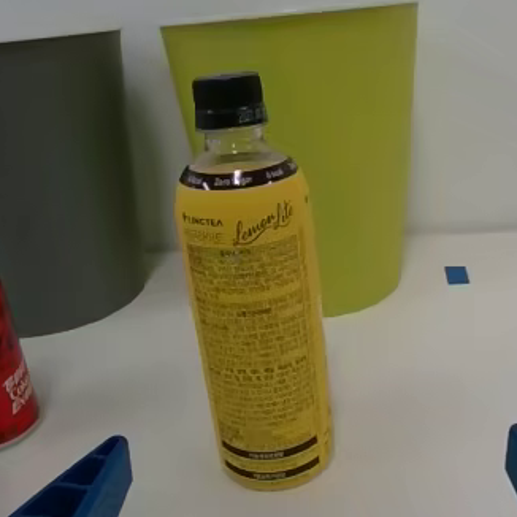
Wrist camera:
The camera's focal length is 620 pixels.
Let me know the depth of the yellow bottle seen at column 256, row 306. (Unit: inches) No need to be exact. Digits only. 11
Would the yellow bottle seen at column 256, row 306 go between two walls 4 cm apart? Nope
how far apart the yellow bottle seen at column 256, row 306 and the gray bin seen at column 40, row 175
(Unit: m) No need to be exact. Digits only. 0.26
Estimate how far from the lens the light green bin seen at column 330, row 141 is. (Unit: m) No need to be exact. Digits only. 0.44
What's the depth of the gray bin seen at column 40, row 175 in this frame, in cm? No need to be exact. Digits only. 46
